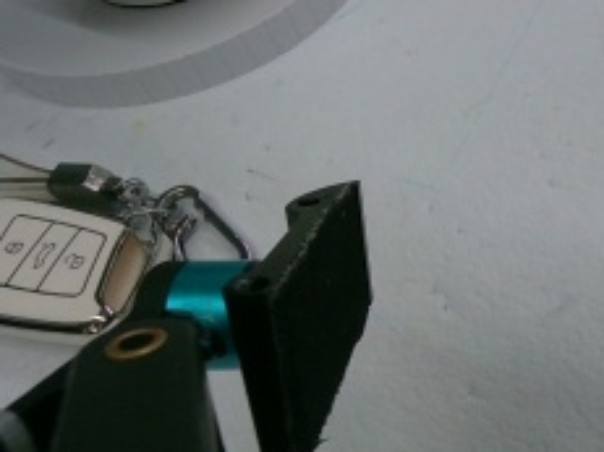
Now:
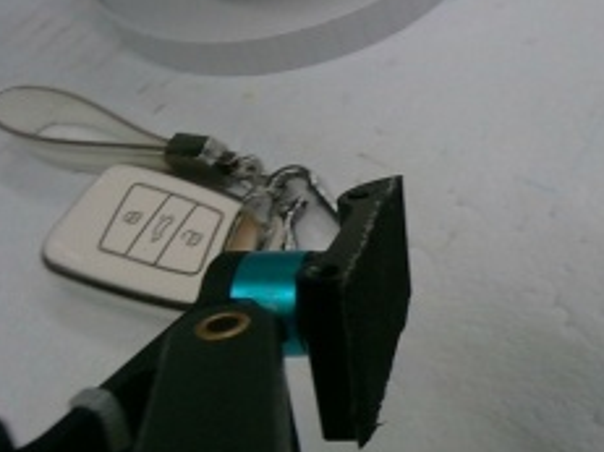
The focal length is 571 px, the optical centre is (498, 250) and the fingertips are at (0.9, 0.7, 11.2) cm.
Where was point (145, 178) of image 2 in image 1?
[27, 209]
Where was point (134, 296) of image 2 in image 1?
[16, 323]
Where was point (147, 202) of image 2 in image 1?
[29, 232]
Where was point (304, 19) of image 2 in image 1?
[189, 46]
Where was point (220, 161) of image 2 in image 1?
[104, 187]
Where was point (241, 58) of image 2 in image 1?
[129, 88]
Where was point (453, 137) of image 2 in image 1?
[338, 146]
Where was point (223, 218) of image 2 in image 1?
[106, 240]
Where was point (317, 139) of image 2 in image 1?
[207, 160]
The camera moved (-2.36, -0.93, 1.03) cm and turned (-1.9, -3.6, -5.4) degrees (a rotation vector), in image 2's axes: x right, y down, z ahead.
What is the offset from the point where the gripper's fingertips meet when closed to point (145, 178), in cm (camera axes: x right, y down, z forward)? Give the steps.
In image 1: (27, 209)
Lens distortion: small
With the camera's turn undone = (27, 209) rotated by (1.9, 3.6, 5.4) degrees = (89, 152)
Parallax in x = 89 - 145 = -56 px
Pixels from centre = 89 - 498 = -409 px
Depth = (focal length * move right - pixels from centre * move ahead) / parallax = (571 * (-2.36) - (-409) * 1.03) / (-56) = (-1347.56 - (-421.27)) / (-56) = -926.29 / (-56) = 16.5 cm
Right of the camera = (x - centre x) * depth / focal length = (145 - 498) * 16.5 / 571 = -10.2 cm
Down from the camera = (y - centre y) * depth / focal length = (178 - 250) * 16.5 / 571 = -2.1 cm
Offset = (right, down, depth) - fingertips = (-10.2, -2.1, 16.5) - (0.9, 0.7, 11.2) = (-11.1, -2.8, 5.3) cm
Would the fingertips close on that exact spot? no
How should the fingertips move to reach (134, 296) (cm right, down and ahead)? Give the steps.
In image 1: (16, 323)
Lens distortion: small
With the camera's turn undone = (16, 323) rotated by (1.9, 3.6, 5.4) degrees = (72, 259)
Parallax in x = 72 - 134 = -62 px
Pixels from centre = 72 - 498 = -426 px
Depth = (focal length * move right - pixels from centre * move ahead) / parallax = (571 * (-2.36) - (-426) * 1.03) / (-62) = (-1347.56 - (-438.78)) / (-62) = -908.78 / (-62) = 14.7 cm
Right of the camera = (x - centre x) * depth / focal length = (134 - 498) * 14.7 / 571 = -9.4 cm
Down from the camera = (y - centre y) * depth / focal length = (296 - 250) * 14.7 / 571 = 1.2 cm
Offset = (right, down, depth) - fingertips = (-9.4, 1.2, 14.7) - (0.9, 0.7, 11.2) = (-10.3, 0.5, 3.5) cm
Would the fingertips close on that exact spot? no
